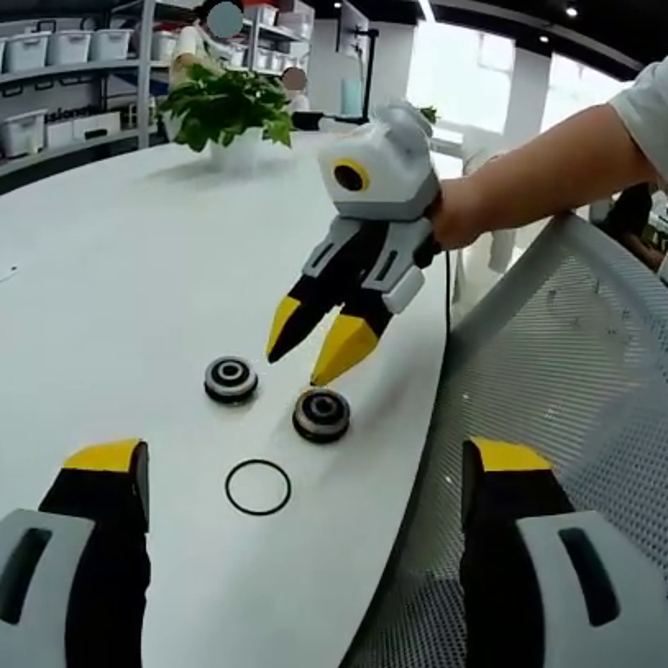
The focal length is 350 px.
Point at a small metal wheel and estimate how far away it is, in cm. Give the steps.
Pixel: (320, 411)
Endpoints: (292, 416), (348, 416)
Size in the image = 348 - 292 = 56 px
Real size ≈ 4.2 cm
Depth = focal length × real size / size in the image = 350 × 4.2 / 56 = 26.2 cm
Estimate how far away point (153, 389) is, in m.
0.264
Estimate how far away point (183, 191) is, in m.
0.728
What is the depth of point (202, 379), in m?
0.282
